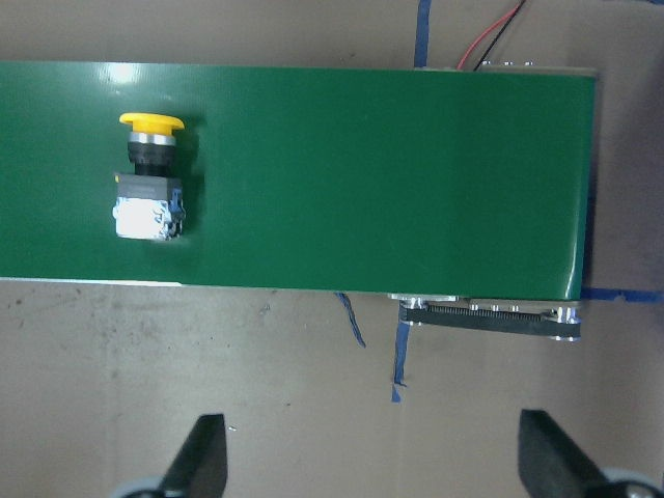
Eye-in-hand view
The yellow cap within 18 inches of the fingers' ends?
=> Yes.
